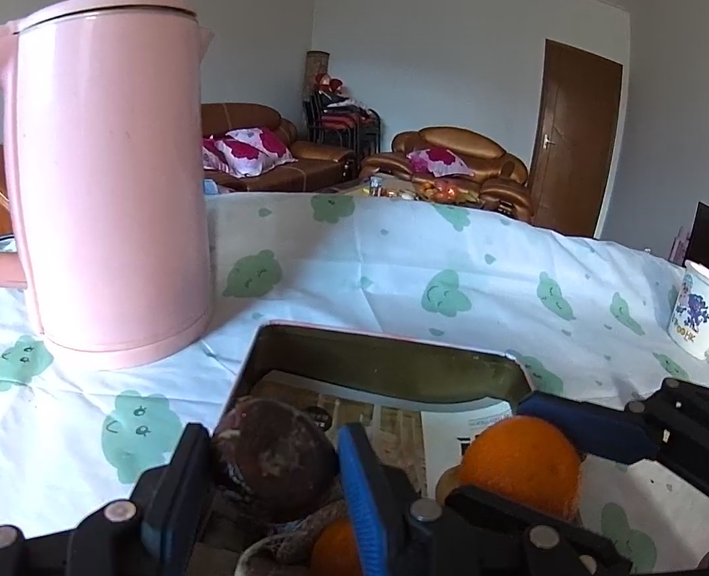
<question>What is the true 3D distance from point (428, 302) to point (45, 522)? Round it.</question>
<answer>~13 in</answer>
<question>What's the as-the-crow-flies distance from point (243, 120) to point (29, 266)? Round it.</question>
<answer>~126 in</answer>
<question>Please estimate how far point (296, 212) lies from point (159, 334). Round it.</question>
<answer>~8 in</answer>
<question>Looking at this photo, would you say point (159, 334) is nearer to the camera than point (432, 94)?</question>
<answer>yes</answer>
<question>Which is nearer to us in this shot, point (243, 120) or point (45, 522)?</question>
<answer>point (45, 522)</answer>
<question>How far off is point (296, 212) from whoever took this picture? Round it.</question>
<answer>~15 in</answer>
<question>What is the distance between the camera and point (428, 302)? Round it.</question>
<answer>~14 in</answer>
<question>Give the depth of point (29, 266) relative to the camera. Round it.</question>
<answer>~7 in</answer>
